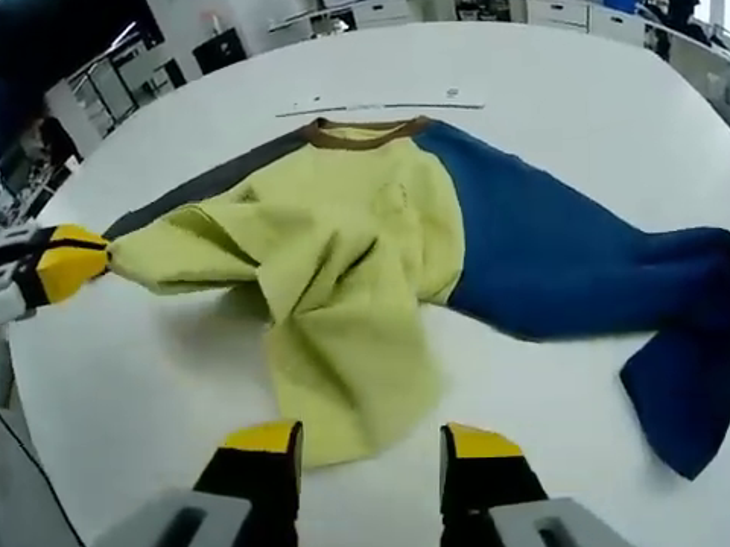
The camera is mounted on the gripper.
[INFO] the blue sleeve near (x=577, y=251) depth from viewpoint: 17.5 centimetres
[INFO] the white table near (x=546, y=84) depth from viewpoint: 33.0 centimetres
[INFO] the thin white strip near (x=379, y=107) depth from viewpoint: 36.2 centimetres
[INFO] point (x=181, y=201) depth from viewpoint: 34.3 centimetres
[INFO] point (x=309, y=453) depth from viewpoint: 14.4 centimetres
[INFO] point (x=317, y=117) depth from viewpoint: 35.4 centimetres
